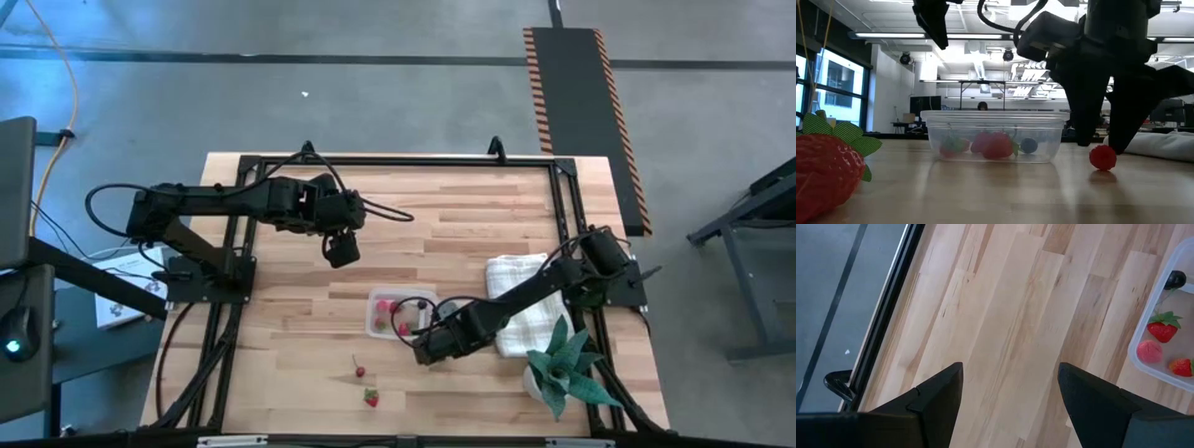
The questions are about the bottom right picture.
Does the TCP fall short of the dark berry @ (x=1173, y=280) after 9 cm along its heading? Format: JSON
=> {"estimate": true}
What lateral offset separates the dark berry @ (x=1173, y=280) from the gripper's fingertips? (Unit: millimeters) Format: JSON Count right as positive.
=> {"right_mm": 224}
